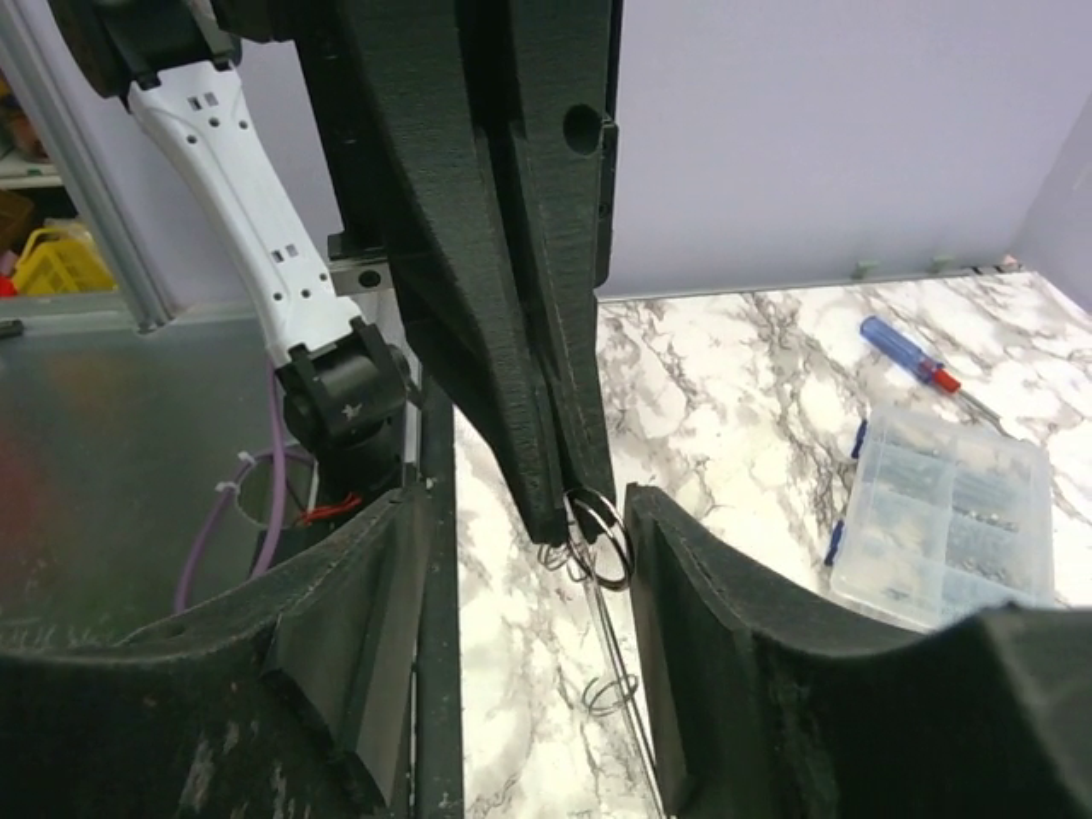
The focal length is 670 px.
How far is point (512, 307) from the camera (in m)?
0.13
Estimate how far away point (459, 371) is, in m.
0.16
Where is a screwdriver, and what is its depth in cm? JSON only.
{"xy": [877, 331], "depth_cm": 69.4}
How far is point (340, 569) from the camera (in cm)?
9.5
